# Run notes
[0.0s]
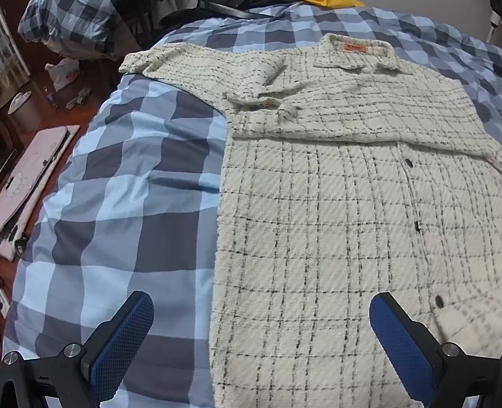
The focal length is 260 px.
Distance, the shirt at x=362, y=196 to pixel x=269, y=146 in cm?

14.2

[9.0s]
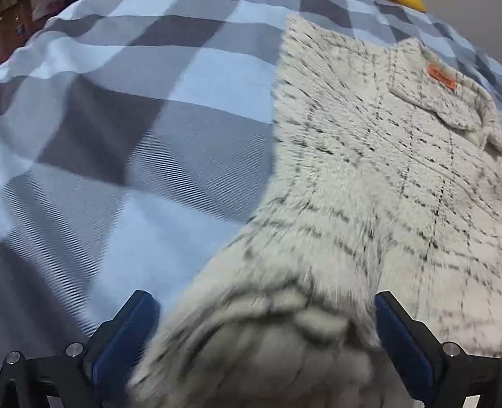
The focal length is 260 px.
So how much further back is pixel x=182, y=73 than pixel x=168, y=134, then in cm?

2.8

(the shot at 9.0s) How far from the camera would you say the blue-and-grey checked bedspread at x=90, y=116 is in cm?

14.6

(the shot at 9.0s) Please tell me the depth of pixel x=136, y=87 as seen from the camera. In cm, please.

16.4

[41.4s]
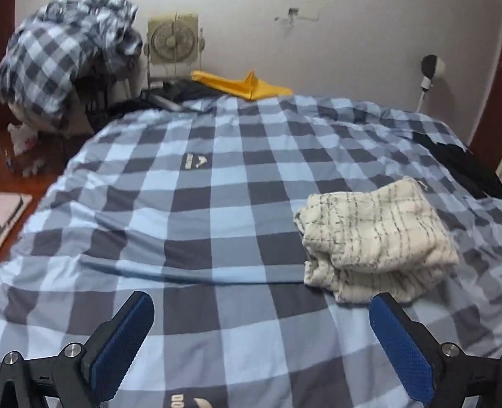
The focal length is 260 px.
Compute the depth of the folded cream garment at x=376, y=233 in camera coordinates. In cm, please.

33.9

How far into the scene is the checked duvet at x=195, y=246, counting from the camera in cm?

42.3

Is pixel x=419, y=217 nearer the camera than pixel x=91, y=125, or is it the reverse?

pixel x=419, y=217

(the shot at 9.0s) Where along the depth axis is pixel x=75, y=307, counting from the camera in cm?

9.7

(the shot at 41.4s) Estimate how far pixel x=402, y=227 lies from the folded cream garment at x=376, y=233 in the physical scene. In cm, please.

4.4

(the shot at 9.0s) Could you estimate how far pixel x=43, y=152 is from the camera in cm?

12.8

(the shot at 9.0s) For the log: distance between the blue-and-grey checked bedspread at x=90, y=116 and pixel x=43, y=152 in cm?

4.1

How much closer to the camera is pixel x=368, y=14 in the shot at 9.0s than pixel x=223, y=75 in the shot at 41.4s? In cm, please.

165.6

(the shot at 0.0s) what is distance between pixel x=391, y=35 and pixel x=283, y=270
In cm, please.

75.1

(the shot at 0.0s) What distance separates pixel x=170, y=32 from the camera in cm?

69.5

